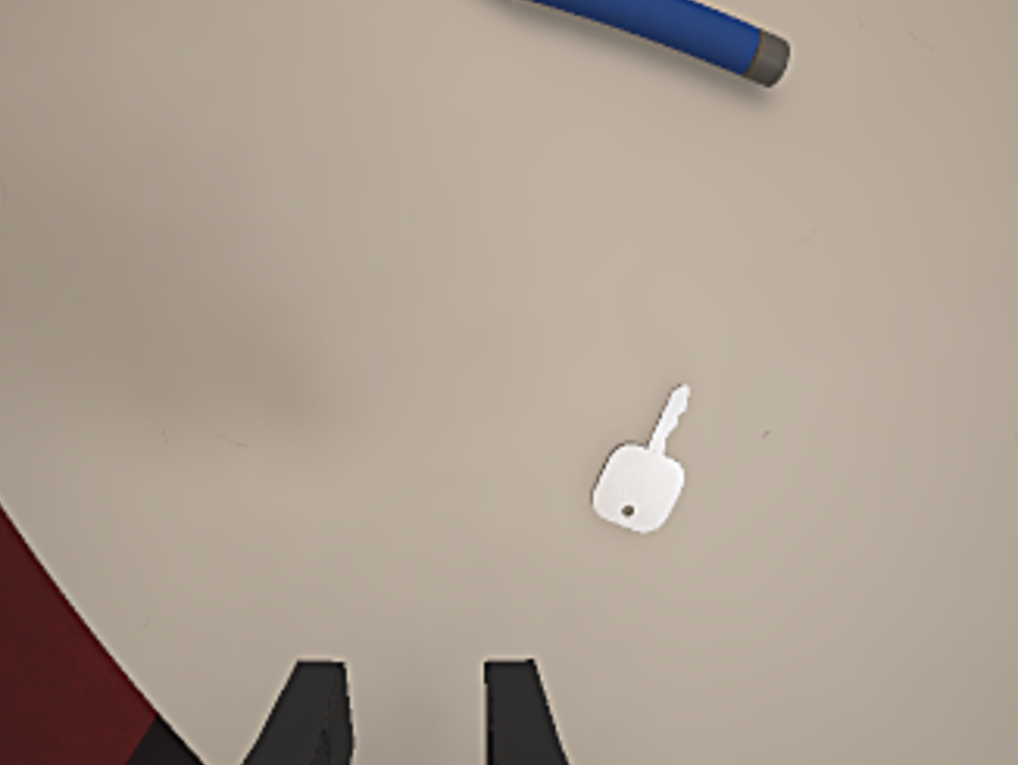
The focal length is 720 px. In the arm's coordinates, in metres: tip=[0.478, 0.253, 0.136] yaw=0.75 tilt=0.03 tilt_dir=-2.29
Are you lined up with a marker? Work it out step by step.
Marker: at (632, 7)
Going straight down, the gripper lands at: (444, 512)
Offset right in the image ≈ 0.055 m
Offset up in the image ≈ 0.150 m
Image right, in the arm's axes = (cos(yaw), sin(yaw)) = (cos(0.75), sin(0.75)) = (0.732, 0.682)
Image up, in the arm's axes = (-sin(yaw), cos(yaw)) = (-0.682, 0.732)
Move = offset right × image right + offset up × image up = 0.055 × (0.732, 0.682) + 0.150 × (-0.682, 0.732) = (-0.062, 0.147) m
Target = tip + move = (0.478, 0.253) + (-0.062, 0.147) = (0.416, 0.400) m
Distance to move = √((-0.062)² + 0.147²) = 0.160 m
Lined up (within 0.02 m)? 0.160 ≥ 0.02, so no
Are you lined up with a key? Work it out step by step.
Key: at (641, 476)
Going straight down, the gripper lands at: (444, 512)
Offset right in the image ≈ 0.061 m
Offset up in the image ≈ 0.013 m
Image right, in the arm's axes = (cos(yaw), sin(yaw)) = (cos(0.75), sin(0.75)) = (0.732, 0.682)
Image up, in the arm's axes = (-sin(yaw), cos(yaw)) = (-0.682, 0.732)
Move = offset right × image right + offset up × image up = 0.061 × (0.732, 0.682) + 0.013 × (-0.682, 0.732) = (0.036, 0.051) m
Target = tip + move = (0.478, 0.253) + (0.036, 0.051) = (0.514, 0.304) m
Distance to move = √(0.036² + 0.051²) = 0.062 m
Lined up (within 0.02 m)? 0.062 ≥ 0.02, so no
